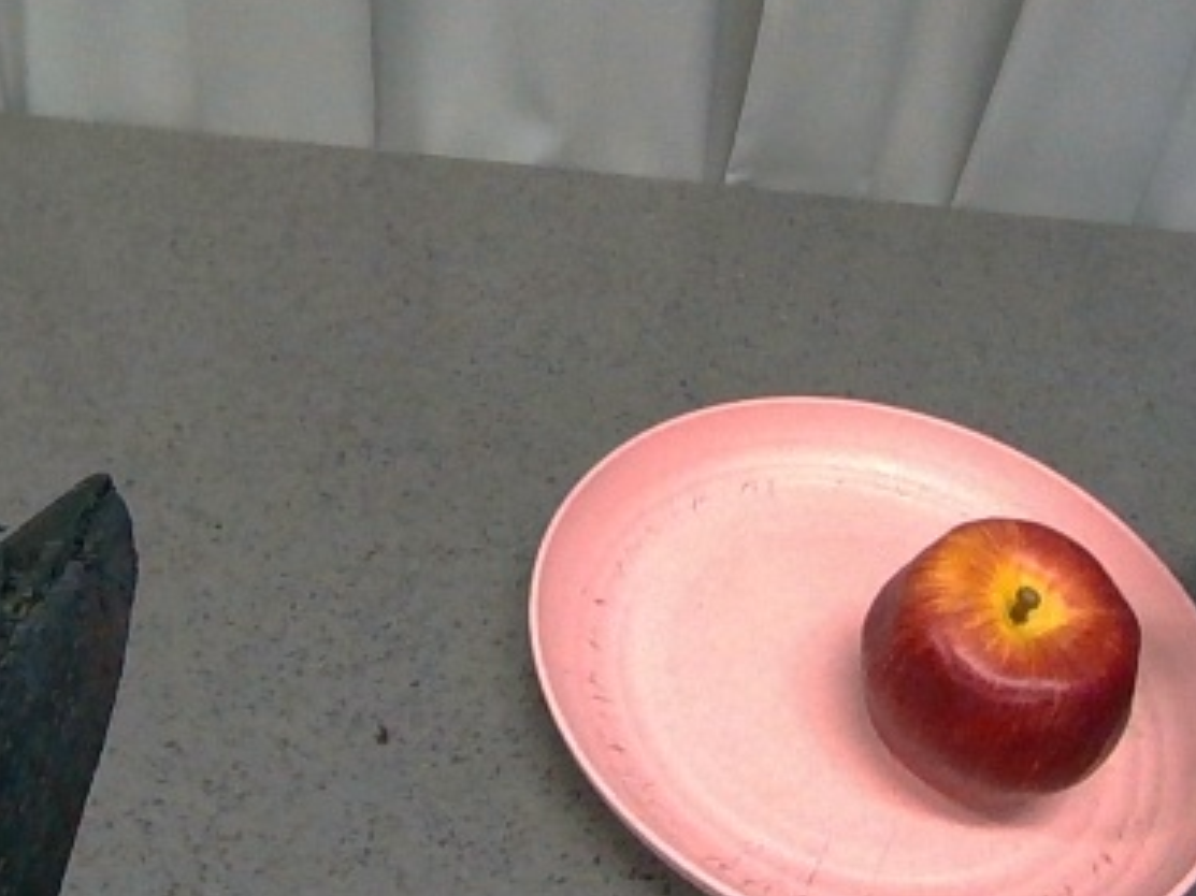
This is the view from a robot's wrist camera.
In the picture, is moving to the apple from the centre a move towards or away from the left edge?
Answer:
away from
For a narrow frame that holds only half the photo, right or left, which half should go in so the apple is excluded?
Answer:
left
